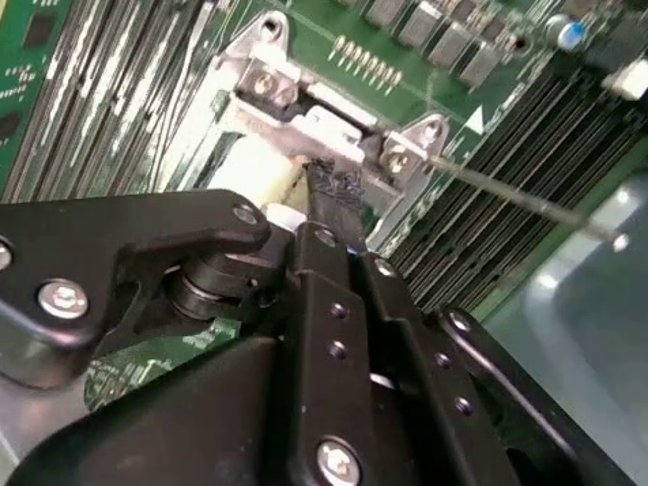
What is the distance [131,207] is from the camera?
9.4 centimetres

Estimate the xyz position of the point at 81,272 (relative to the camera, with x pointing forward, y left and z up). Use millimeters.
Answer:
(73, 34, -4)

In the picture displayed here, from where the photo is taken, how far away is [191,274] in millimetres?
106

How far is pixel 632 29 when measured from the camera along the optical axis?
150 millimetres

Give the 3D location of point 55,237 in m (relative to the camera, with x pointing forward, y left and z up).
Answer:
(0.076, 0.040, 0.001)

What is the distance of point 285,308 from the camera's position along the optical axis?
0.10 meters

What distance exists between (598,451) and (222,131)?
120mm

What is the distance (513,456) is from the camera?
105 mm

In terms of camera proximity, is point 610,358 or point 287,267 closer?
point 287,267

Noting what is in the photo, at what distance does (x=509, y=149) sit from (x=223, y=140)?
0.282ft

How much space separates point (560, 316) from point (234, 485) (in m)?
0.15

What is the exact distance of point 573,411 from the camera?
0.520ft

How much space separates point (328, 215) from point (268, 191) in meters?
0.03

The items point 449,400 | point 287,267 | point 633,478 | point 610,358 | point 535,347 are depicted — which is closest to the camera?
point 449,400

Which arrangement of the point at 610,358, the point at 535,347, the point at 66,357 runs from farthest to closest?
the point at 535,347, the point at 610,358, the point at 66,357

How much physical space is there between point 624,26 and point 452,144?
53 mm

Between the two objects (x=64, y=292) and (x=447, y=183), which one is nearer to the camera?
(x=64, y=292)

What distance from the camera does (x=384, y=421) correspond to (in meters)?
0.09

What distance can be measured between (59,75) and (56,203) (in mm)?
81

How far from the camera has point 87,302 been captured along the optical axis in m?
0.07

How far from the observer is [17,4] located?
0.11m

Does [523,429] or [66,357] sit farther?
[523,429]

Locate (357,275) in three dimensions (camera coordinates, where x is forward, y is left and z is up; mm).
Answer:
(125, -7, -7)
